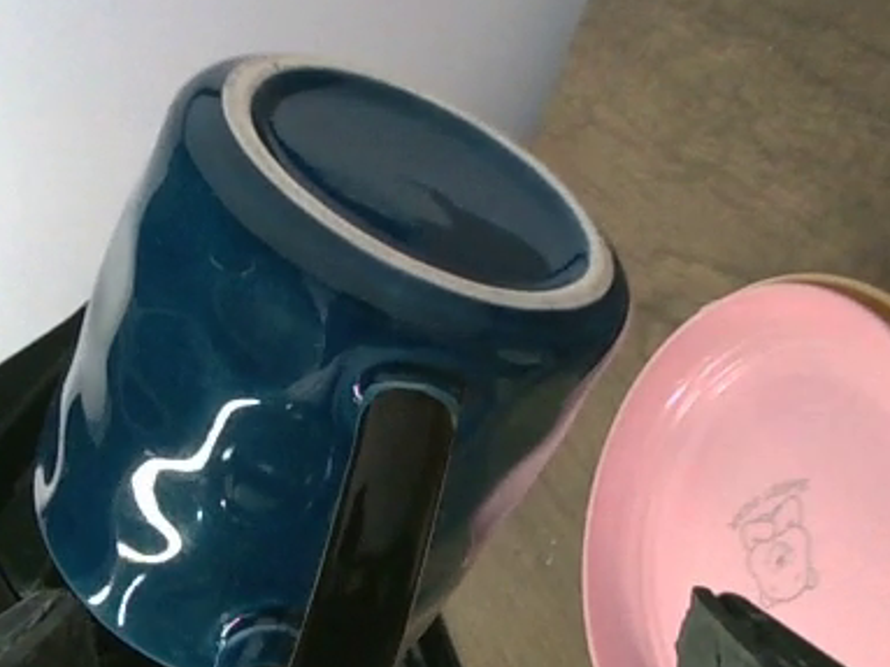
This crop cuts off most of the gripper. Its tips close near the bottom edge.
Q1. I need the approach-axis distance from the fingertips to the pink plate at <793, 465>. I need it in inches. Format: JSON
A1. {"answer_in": 9.1}

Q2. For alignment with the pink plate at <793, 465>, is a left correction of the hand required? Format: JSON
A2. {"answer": false}

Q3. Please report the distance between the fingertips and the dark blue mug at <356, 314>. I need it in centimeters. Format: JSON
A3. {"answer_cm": 4.3}

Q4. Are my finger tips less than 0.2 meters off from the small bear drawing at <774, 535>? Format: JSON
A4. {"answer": false}

